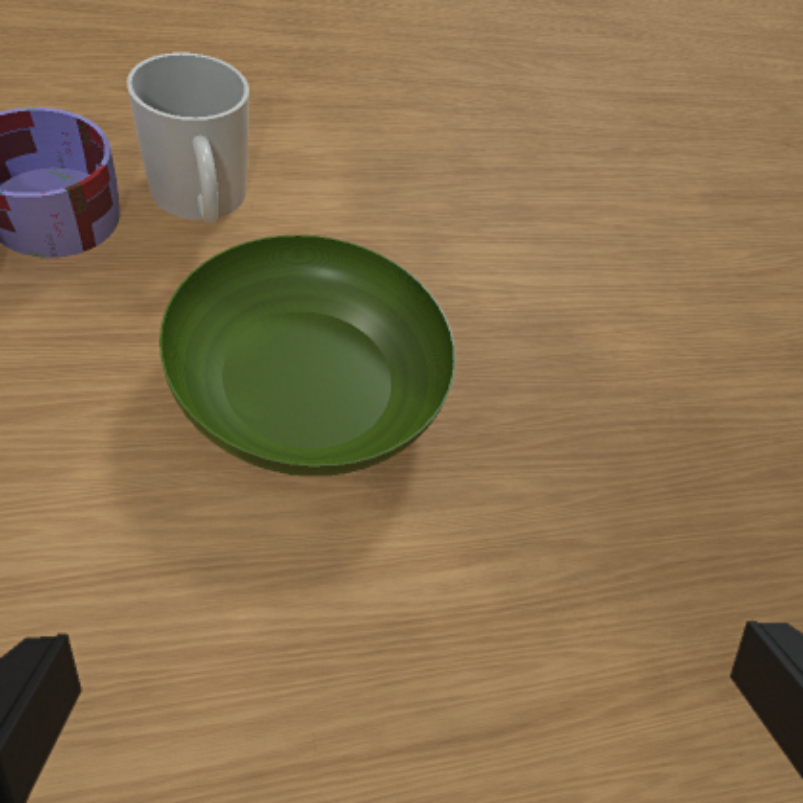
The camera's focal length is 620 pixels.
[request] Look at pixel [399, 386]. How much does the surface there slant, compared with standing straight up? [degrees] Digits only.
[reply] 65
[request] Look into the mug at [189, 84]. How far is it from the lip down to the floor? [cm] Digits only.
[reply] 7.2
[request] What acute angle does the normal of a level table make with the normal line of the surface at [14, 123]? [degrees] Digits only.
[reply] 88
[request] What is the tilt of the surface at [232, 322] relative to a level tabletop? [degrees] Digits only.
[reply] 27
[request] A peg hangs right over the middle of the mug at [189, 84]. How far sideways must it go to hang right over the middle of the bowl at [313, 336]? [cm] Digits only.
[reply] 18.4
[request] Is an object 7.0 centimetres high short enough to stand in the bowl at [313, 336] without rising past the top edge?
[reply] no
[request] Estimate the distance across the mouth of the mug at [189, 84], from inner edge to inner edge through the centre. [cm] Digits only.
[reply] 6.7
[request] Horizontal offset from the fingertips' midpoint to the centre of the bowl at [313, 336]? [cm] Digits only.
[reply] 19.7
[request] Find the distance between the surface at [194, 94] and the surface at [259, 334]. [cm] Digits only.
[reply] 18.3
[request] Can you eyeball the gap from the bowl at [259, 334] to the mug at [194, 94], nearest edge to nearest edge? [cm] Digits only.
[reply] 3.7
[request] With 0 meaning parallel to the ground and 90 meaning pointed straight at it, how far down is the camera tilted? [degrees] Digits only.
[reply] 54
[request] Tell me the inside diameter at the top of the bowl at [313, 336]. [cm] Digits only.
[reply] 15.5
